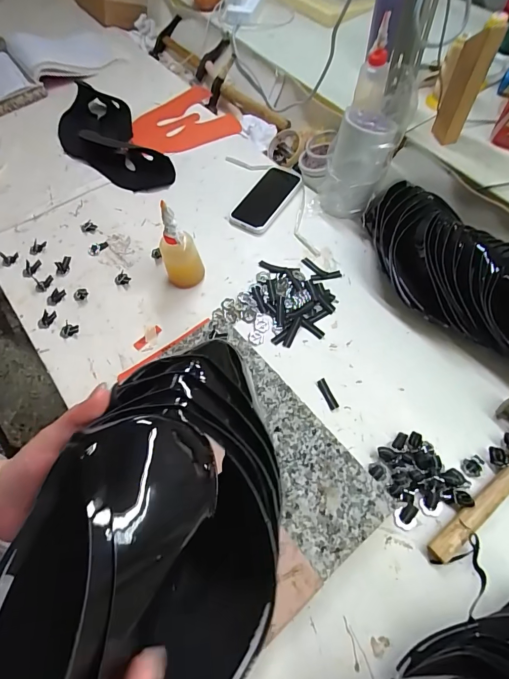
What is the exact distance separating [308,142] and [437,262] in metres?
0.44

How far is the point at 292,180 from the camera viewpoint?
78.3 centimetres

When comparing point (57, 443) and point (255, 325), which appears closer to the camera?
point (57, 443)

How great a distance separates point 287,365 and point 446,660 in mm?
387

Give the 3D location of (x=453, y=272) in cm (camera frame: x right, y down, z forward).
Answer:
(29.0, -9.7, 55.4)

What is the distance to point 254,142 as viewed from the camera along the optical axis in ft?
2.98

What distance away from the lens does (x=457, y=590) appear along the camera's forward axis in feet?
1.47

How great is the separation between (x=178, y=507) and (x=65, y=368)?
45.4 cm

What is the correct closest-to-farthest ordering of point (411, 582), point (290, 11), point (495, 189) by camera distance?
point (411, 582)
point (495, 189)
point (290, 11)

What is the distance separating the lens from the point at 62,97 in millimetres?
985

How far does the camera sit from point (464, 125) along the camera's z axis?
690 millimetres

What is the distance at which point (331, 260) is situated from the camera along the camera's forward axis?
2.275ft

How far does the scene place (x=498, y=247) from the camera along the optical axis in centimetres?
56.4

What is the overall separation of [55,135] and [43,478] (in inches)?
38.15

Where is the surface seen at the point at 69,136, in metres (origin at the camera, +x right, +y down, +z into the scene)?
(-0.430, -0.471, 0.881)

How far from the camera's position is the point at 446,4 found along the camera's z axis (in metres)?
0.54

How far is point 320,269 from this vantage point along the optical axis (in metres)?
0.69

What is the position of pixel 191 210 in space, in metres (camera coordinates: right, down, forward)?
(-0.134, -0.274, 0.805)

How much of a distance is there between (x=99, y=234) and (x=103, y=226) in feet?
0.06

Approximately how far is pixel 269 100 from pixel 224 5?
0.31m

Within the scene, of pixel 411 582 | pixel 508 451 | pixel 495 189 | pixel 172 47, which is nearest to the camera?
pixel 411 582

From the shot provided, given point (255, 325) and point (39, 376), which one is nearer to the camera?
point (255, 325)

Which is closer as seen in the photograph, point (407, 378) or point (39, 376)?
point (407, 378)
